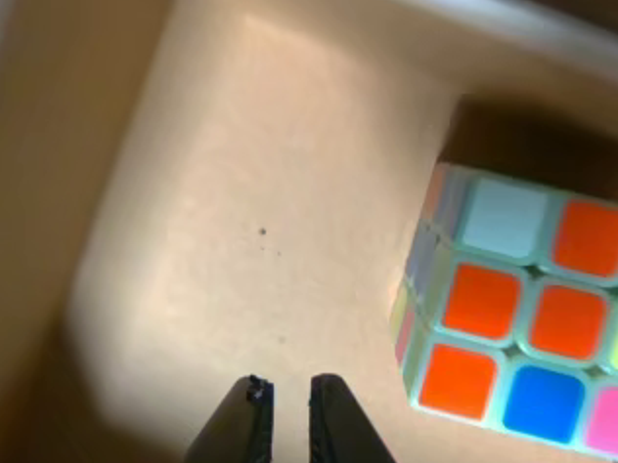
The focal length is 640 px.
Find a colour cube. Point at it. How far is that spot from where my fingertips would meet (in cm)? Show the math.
Where the fingertips would meet: pixel (286, 425), depth ≈ 9.5 cm
Colour cube: pixel (560, 280), depth ≈ 13.6 cm
Forward = object depth - fingertip depth = 13.6 - 9.5 = 4.1 cm
Right of the fingertips ≈ 5.9 cm
Down from the fingertips ≈ -1.6 cm
Total distance = sqrt(forward^2 + right^2 + down^2) = sqrt(4.1^2 + 5.9^2 + (-1.6)^2) = 7.4 cm
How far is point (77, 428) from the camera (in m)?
0.21
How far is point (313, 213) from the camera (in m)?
0.20
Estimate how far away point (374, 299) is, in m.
0.20
